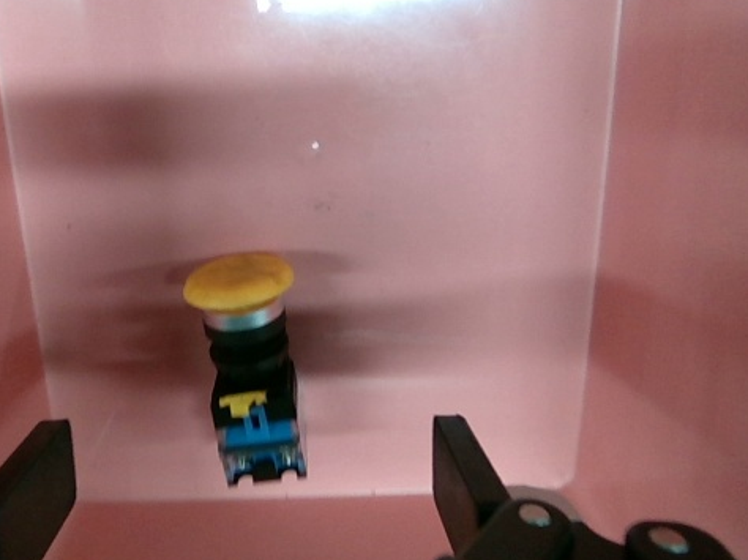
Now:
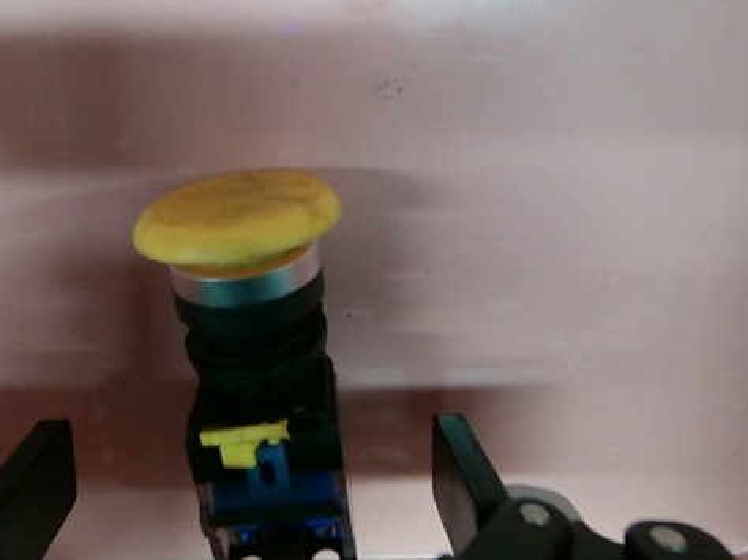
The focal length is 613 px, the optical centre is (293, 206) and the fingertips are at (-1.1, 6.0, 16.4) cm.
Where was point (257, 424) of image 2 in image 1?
[249, 391]
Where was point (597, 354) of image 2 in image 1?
[452, 356]
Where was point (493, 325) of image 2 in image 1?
[387, 339]
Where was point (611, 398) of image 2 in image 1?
[464, 384]
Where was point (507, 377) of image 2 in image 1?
[397, 372]
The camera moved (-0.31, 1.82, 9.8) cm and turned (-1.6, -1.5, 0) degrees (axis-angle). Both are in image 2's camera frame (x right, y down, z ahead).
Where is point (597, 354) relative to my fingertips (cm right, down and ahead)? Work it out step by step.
Same point in image 1: (452, 356)
Lens distortion: small
Corrected for the turn = (452, 356) rotated by (1.6, 1.5, 0) degrees = (468, 339)
Disparity in x = 468 − 597 = -129 px
Pixels from centre = 468 − 293 = 175 px
Depth = (focal length × move right − pixels from centre × move ahead) ÷ disparity = (613 × (-0.31) − 175 × 9.8) ÷ (-129) = (-190.03 − 1715) ÷ (-129) = -1905.03 ÷ (-129) = 14.8 cm
Right of the camera = (x − centre x) × depth ÷ focal length = (597 − 293) × 14.8 ÷ 613 = 7.3 cm
Down from the camera = (y − centre y) × depth ÷ focal length = (354 − 206) × 14.8 ÷ 613 = 3.6 cm
From the fingertips = (right, down, depth) − fingertips = (7.3, 3.6, 14.8) − (-1.1, 6.0, 16.4) = (8.4, -2.4, -1.6) cm
Is that point where the fingertips would close? no
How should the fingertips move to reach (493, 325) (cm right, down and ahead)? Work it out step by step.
Same point in image 1: (387, 339)
Lens distortion: small
Corrected for the turn = (387, 339) rotated by (1.6, 1.5, 0) degrees = (403, 322)
Disparity in x = 403 − 493 = -90 px
Pixels from centre = 403 − 293 = 110 px
Depth = (focal length × move right − pixels from centre × move ahead) ÷ disparity = (613 × (-0.31) − 110 × 9.8) ÷ (-90) = (-190.03 − 1078) ÷ (-90) = -1268.03 ÷ (-90) = 14.1 cm
Right of the camera = (x − centre x) × depth ÷ focal length = (493 − 293) × 14.1 ÷ 613 = 4.6 cm
Down from the camera = (y − centre y) × depth ÷ focal length = (325 − 206) × 14.1 ÷ 613 = 2.7 cm
From the fingertips = (right, down, depth) − fingertips = (4.6, 2.7, 14.1) − (-1.1, 6.0, 16.4) = (5.7, -3.3, -2.3) cm
Is that point where the fingertips would close? no
